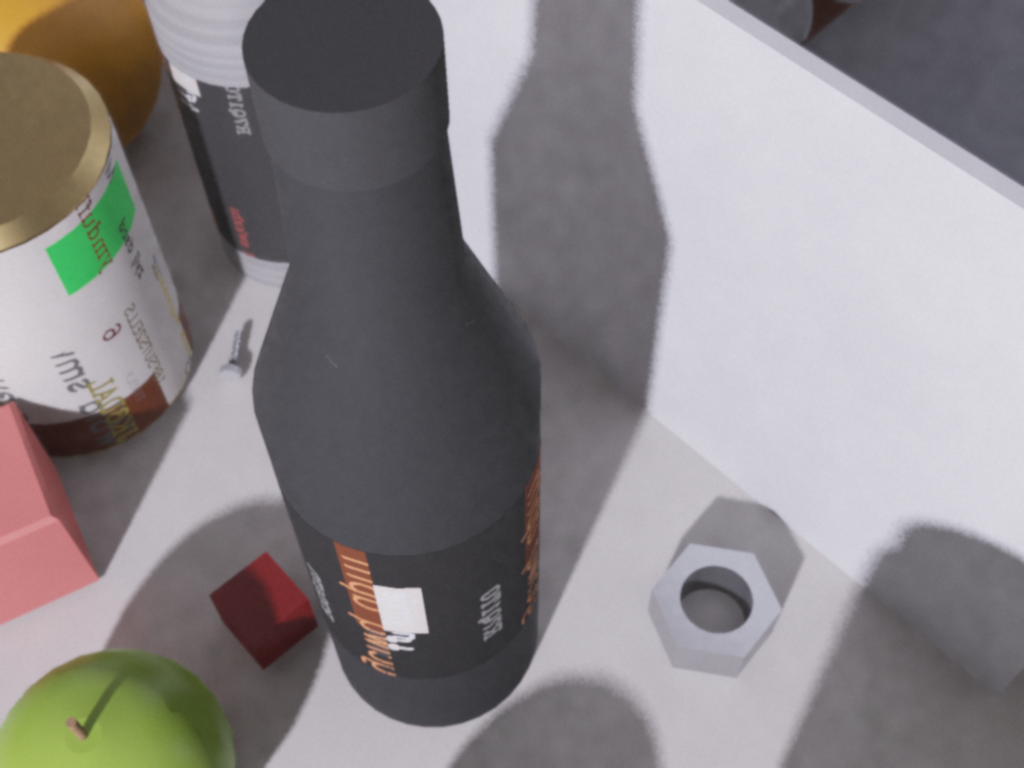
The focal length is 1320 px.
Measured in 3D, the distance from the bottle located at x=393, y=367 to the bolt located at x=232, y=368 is 20.7 cm.
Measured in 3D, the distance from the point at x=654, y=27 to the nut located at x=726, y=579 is 16.6 cm.
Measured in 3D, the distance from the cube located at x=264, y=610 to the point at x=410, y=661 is 6.2 cm.
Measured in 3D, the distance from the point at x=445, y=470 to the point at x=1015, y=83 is 34.6 cm.
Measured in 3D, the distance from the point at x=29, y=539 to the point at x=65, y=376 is 4.9 cm.
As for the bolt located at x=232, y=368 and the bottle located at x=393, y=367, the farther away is the bolt.
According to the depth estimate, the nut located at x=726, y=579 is 38.8 cm from the camera.
